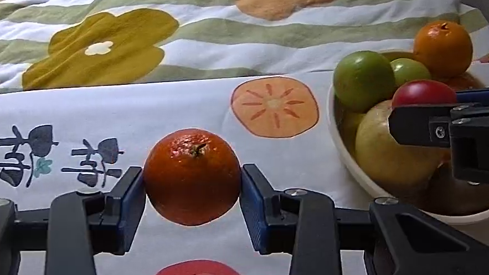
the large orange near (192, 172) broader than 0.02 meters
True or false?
true
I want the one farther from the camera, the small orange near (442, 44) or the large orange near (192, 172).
the small orange
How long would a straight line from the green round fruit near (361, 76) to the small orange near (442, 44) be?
around 0.099 meters
